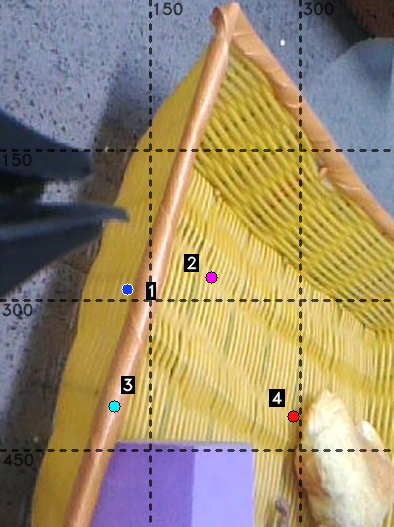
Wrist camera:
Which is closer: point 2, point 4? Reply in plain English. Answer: It's point 2.
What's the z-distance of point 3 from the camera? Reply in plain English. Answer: I'd estimate 28.3 centimetres.
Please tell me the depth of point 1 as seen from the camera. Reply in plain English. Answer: The depth is 30.5 centimetres.
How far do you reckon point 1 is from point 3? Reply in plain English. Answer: ~4.6 centimetres
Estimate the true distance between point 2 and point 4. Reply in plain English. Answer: Best guess: 13.4 centimetres.
